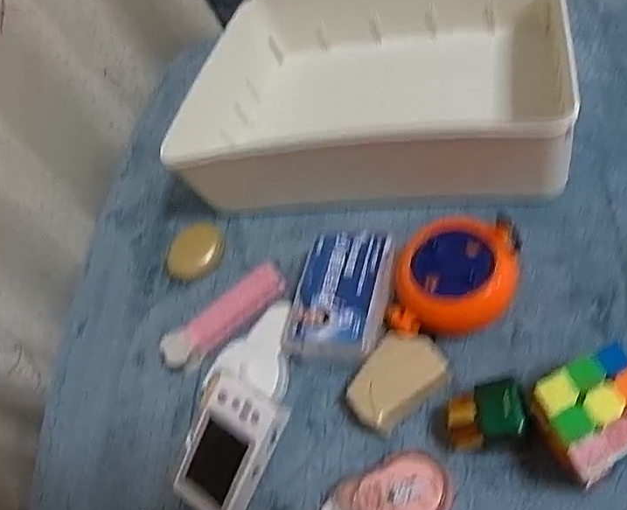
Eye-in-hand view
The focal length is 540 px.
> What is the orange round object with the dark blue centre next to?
It is next to the blue and white packet.
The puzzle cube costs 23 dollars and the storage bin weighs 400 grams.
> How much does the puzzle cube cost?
23 dollars
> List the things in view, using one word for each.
Bin, cube, packet, device, lid, sponge, cloth
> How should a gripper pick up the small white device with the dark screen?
Gently by its edges, avoiding the screen.
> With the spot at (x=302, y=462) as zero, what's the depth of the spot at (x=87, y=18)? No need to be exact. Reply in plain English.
It's 29 centimetres deeper.
